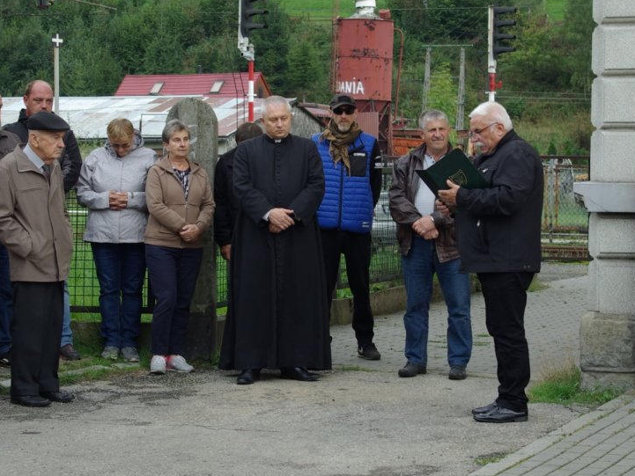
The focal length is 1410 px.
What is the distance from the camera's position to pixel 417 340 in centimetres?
1092

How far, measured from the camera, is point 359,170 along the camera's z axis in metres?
11.3

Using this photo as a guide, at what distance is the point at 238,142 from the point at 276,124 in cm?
77

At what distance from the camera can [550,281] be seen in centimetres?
2114

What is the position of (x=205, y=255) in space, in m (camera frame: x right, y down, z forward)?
(-0.90, 0.14, 11.28)

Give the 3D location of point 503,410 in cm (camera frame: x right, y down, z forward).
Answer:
(116, 107, 883)

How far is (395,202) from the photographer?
11056 millimetres

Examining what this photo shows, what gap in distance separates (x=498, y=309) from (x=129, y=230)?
341 cm

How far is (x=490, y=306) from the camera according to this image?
29.1 ft

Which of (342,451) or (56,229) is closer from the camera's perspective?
(342,451)

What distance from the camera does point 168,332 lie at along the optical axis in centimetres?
1082

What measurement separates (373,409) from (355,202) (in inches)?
98.5

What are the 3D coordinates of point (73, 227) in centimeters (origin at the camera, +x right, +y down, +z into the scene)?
(-199, -9, 1148)

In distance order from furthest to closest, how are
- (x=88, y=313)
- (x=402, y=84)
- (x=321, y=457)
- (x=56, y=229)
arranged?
(x=402, y=84)
(x=88, y=313)
(x=56, y=229)
(x=321, y=457)

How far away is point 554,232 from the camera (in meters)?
29.5

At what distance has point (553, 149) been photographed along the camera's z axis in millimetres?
58469

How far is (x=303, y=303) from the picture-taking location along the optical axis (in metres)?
10.5

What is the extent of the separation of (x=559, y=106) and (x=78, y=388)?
69340 millimetres

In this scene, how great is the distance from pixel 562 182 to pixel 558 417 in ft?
71.8

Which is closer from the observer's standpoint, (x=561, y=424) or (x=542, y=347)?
(x=561, y=424)

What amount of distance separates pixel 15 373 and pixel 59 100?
48730 millimetres

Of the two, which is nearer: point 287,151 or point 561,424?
point 561,424

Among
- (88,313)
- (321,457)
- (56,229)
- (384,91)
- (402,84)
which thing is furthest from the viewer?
(402,84)
